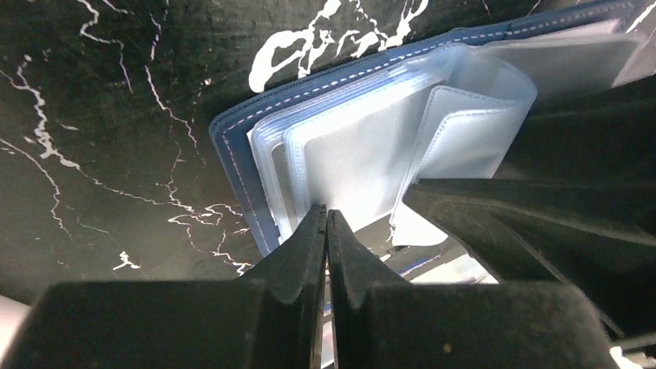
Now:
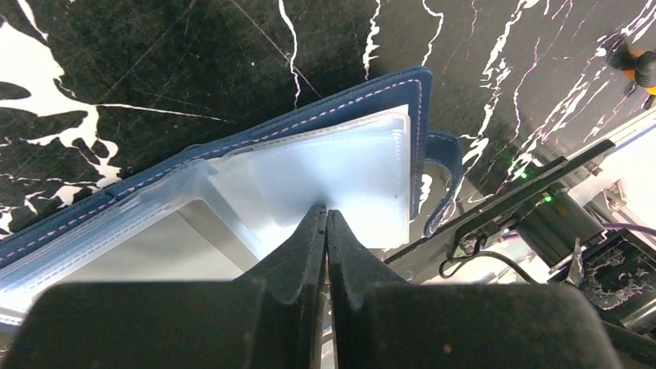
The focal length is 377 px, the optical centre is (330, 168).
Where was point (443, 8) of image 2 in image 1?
out of view
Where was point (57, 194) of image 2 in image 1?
[361, 40]
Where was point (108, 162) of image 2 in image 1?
[410, 20]
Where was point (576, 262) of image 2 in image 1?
hidden
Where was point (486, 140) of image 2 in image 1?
hidden
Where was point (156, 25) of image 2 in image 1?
out of view
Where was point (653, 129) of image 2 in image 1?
hidden
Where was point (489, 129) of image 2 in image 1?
hidden
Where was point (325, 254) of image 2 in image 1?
on the gripper
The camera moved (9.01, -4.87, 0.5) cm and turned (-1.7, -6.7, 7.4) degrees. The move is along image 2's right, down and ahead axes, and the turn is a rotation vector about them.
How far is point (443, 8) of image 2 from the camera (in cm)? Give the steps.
In image 1: out of view, so can't triangulate
Depth by eye ≈ 12.1 cm
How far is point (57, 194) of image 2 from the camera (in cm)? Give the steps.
In image 1: (361, 40)
Lens distortion: small
Corrected for the turn = (361, 40) rotated by (1.7, 6.7, -7.4) degrees = (388, 20)
Disparity in x = 388 - 57 = 331 px
Pixels from centre = 388 - 330 = 58 px
Depth = (focal length × move right - pixels from centre × move ahead) / disparity = (377 × 9.01 - 58 × 0.5) / 331 = (3396.77 - 29) / 331 = 3367.77 / 331 = 10.2 cm
